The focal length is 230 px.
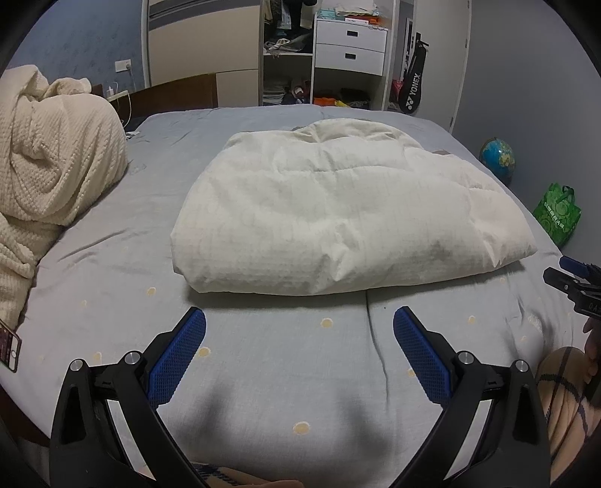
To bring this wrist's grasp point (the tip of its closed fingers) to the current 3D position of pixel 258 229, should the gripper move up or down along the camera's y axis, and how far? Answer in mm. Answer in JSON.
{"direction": "up", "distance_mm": 51}

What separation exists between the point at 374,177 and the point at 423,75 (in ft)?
6.65

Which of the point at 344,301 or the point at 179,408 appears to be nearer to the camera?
the point at 179,408

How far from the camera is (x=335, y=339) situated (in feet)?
0.61

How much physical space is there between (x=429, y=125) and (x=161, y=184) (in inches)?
42.27

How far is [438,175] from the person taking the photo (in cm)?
23.2

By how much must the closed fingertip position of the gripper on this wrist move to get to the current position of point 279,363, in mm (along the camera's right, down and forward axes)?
(-17, 58, 39)

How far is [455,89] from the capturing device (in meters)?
1.42

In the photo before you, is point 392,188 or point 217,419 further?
point 392,188

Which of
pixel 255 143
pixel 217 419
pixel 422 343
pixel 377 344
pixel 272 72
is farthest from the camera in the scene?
pixel 272 72

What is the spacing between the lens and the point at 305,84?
141.7cm

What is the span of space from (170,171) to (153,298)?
34.8cm

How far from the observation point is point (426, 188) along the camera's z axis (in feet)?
0.72

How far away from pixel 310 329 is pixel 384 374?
76mm

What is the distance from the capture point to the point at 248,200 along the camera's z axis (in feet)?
0.70

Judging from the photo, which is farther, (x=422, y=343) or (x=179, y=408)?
(x=179, y=408)

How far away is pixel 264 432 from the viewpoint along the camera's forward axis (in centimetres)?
12.7

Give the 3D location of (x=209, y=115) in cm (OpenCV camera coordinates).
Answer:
(-38.6, -56.2, 80.5)

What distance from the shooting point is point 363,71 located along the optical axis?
119.1cm

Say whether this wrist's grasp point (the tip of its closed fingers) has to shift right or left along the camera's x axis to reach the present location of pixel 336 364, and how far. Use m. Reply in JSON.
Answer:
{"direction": "right", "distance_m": 0.029}

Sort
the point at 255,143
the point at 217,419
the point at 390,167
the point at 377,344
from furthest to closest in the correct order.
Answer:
the point at 255,143, the point at 390,167, the point at 377,344, the point at 217,419

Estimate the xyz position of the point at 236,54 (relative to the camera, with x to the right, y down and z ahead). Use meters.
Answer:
(-0.400, -1.201, 1.012)

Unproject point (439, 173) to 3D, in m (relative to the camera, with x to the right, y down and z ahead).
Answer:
(0.169, -0.090, 0.234)

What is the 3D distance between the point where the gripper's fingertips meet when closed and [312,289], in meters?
0.07

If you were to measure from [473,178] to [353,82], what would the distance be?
1.81 metres

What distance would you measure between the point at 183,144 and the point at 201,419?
676mm

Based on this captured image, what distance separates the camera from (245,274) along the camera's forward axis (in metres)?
0.19
